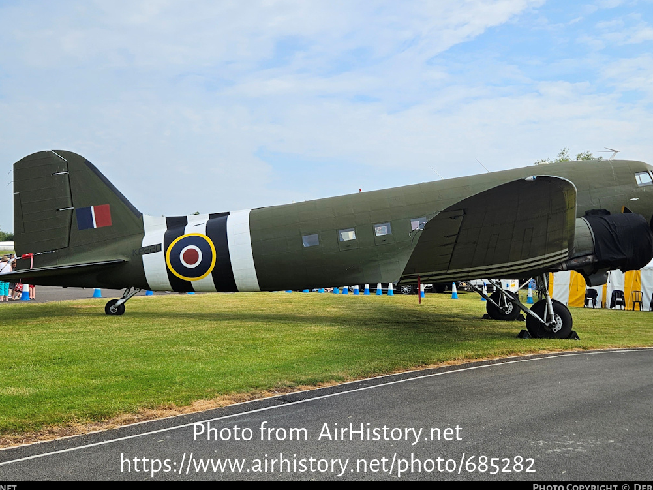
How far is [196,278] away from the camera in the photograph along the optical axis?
47.1 ft

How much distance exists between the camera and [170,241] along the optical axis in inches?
569

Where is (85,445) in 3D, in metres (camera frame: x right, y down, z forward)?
(-2.25, 1.88, 4.92)

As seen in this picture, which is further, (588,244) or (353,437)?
(588,244)

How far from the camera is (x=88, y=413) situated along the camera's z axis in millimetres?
5925

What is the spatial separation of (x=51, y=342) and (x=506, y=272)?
967 centimetres

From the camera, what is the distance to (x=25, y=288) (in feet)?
78.4

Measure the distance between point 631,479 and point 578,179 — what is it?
9.96m

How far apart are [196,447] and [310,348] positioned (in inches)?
218

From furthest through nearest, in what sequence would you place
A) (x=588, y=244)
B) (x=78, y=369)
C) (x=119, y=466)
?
1. (x=588, y=244)
2. (x=78, y=369)
3. (x=119, y=466)

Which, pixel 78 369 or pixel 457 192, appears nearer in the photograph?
pixel 78 369

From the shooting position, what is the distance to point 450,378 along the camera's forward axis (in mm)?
7947

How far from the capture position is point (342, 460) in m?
4.49

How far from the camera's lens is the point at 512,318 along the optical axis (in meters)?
16.0

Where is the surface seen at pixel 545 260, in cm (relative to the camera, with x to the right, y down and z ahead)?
(470, 32, 1129)

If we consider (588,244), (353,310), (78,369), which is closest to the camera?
(78,369)

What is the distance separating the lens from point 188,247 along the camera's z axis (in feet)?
47.1

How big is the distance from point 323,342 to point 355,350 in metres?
1.14

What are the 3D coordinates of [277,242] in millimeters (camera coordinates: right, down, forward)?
(-1289, -67, 13886)

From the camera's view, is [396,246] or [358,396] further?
[396,246]

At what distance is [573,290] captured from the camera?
77.7 feet

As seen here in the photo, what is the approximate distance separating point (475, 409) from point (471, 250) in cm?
538

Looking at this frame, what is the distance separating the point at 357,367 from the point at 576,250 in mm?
5956
